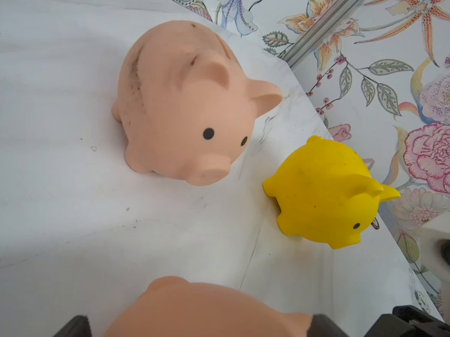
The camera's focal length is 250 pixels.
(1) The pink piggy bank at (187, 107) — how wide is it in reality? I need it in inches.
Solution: 4.0
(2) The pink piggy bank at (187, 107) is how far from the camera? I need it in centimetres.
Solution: 15.2
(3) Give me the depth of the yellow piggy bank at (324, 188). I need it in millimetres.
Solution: 253
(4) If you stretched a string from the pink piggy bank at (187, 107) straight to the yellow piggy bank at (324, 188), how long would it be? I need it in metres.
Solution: 0.173
